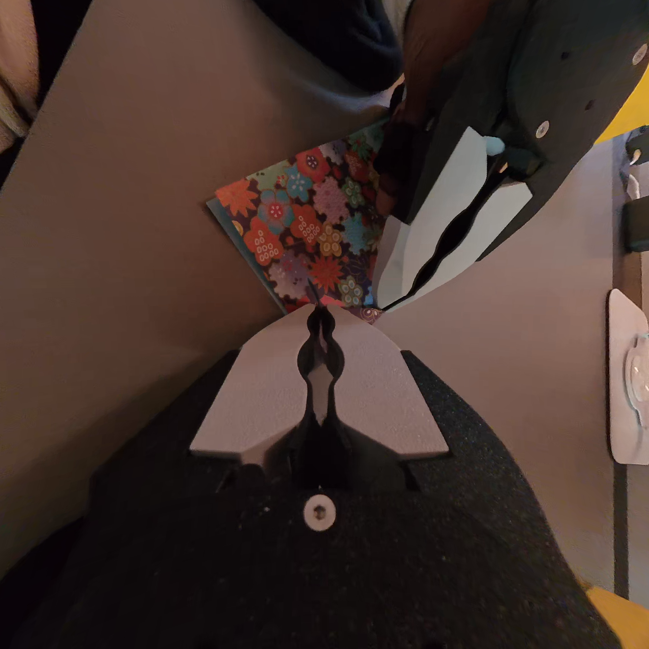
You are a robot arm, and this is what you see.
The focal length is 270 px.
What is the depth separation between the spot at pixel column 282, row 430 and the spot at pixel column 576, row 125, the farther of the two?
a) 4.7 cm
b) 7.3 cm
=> a
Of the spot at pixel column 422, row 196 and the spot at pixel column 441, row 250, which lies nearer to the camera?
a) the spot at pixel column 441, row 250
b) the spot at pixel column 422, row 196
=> b
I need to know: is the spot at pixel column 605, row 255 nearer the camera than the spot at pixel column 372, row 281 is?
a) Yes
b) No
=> b
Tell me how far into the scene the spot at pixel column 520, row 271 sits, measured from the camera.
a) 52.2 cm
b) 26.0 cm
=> b
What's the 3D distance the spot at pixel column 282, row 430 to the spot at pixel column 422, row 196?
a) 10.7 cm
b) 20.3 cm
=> a
